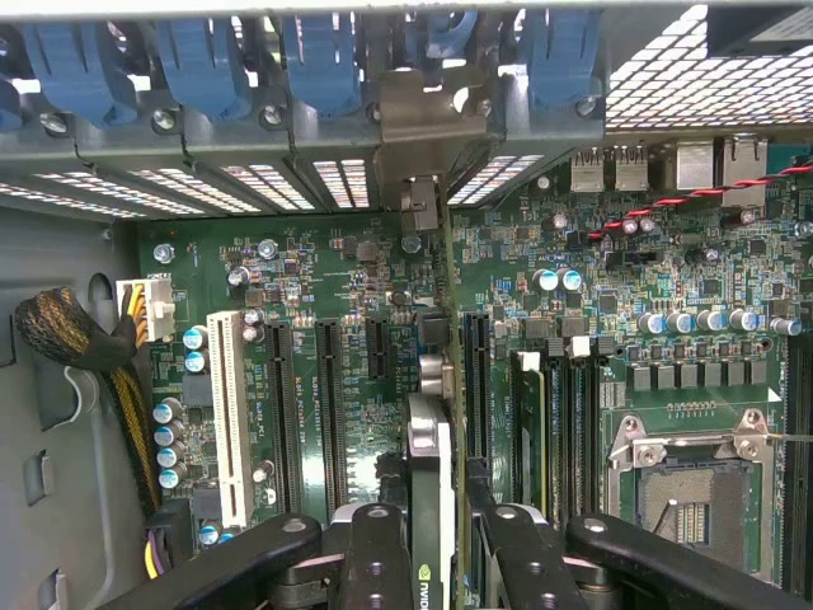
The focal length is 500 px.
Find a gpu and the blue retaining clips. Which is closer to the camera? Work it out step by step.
Gpu: pixel (431, 489), depth ≈ 13.1 cm
Blue retaining clips: pixel (192, 62), depth ≈ 8.0 cm
Depths: 8.0 < 13.1
Closer: blue retaining clips
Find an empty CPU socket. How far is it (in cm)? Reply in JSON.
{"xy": [694, 489], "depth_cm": 21.8}
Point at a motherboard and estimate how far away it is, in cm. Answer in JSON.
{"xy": [318, 253], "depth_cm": 20.4}
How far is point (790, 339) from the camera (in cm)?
21.8
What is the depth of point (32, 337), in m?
0.13
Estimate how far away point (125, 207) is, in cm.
16.3
